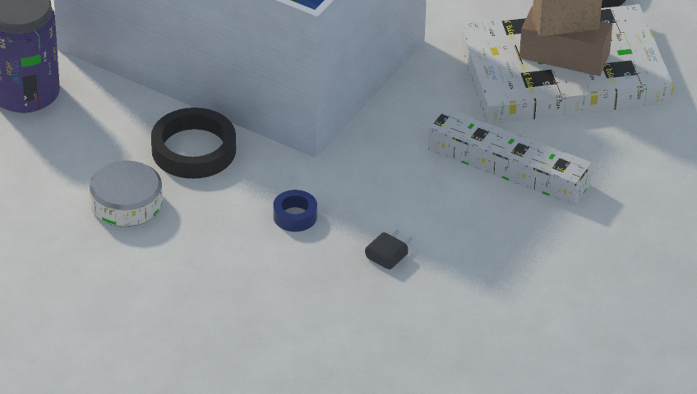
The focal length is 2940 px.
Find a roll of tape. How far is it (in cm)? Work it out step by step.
Pixel: (295, 202)
Edges: (273, 210), (316, 210)
Size in pixels = 316 - 273 = 43 px
Actual size ≈ 5.1 cm
Distance from the camera = focal length * actual size / size in pixels = 2940 * 5.1 / 43 = 348.7 cm
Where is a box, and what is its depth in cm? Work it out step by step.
Pixel: (567, 48)
Edges: (521, 31), (609, 50)
Size in pixels = sqrt((609 - 521)^2 + (50 - 31)^2) = 90 px
Actual size ≈ 11.0 cm
Distance from the camera = focal length * actual size / size in pixels = 2940 * 11.0 / 90 = 359.3 cm
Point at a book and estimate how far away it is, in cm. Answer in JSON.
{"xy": [560, 88], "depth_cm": 358.8}
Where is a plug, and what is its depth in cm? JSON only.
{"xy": [387, 249], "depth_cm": 338.8}
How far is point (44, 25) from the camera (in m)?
3.51
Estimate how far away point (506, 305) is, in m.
3.35
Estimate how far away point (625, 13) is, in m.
3.69
